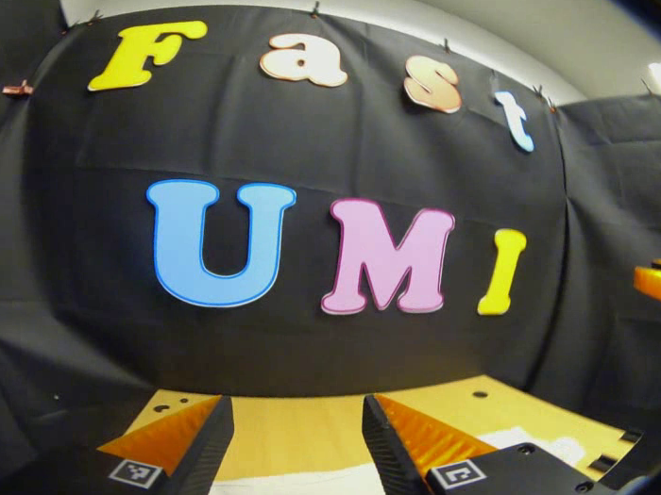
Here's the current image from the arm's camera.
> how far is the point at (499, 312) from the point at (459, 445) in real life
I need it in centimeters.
104.4 cm
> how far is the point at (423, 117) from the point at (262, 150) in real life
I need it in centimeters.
48.7 cm
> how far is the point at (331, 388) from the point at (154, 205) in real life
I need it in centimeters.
72.7 cm
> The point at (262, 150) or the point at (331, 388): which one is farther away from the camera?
the point at (331, 388)
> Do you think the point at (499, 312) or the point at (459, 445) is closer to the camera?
the point at (459, 445)
